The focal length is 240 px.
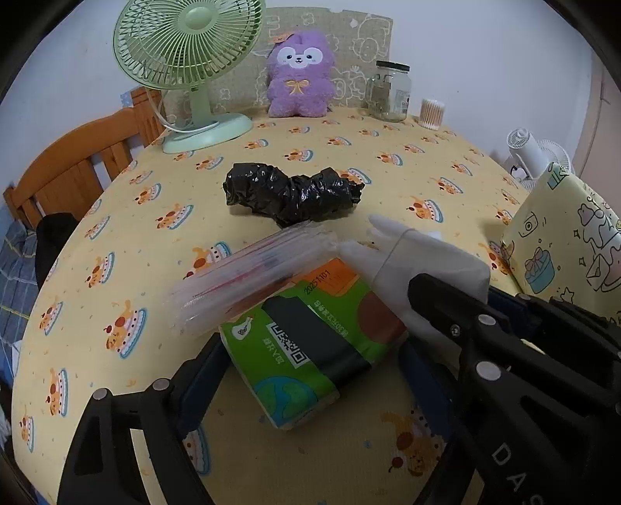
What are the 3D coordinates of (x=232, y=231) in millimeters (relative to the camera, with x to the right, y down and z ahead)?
(-63, -31, 179)

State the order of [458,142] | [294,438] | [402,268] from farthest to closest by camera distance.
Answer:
[458,142], [402,268], [294,438]

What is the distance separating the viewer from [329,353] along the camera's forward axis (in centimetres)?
9.5

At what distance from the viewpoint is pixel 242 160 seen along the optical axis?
0.269 m

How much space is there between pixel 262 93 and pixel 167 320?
1.829 feet

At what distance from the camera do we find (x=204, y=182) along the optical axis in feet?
0.766

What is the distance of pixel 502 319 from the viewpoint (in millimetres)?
63

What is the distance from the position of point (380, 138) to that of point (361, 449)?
39.7 cm

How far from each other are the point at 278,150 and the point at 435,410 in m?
0.315

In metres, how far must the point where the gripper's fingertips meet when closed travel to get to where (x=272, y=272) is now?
0.041

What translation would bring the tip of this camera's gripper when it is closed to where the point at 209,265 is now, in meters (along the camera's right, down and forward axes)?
(-0.072, -0.039, 0.025)

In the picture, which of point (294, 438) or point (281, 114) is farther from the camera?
point (281, 114)

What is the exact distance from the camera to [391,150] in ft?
0.977

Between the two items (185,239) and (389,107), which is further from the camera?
(389,107)

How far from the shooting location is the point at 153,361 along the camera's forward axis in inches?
4.29

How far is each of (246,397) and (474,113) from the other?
2.806 ft

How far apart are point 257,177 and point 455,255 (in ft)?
0.431

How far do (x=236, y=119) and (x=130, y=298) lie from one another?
372mm

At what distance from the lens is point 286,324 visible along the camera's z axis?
4.02 inches

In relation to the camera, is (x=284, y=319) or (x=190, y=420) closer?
(x=190, y=420)

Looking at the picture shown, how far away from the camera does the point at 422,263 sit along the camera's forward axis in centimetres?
10.4

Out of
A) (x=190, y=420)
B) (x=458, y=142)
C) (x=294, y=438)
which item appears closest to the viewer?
(x=190, y=420)

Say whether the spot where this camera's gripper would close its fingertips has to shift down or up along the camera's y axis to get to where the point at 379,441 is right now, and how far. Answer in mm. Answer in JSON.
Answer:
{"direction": "down", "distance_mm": 44}

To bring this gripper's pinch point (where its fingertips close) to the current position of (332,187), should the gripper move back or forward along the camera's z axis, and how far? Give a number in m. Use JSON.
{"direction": "forward", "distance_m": 0.035}

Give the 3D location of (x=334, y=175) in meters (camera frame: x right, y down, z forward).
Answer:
(0.016, -0.073, 0.171)

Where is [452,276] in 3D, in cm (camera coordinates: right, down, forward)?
(6.1, 0.2, 9.2)

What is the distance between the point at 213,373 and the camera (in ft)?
0.286
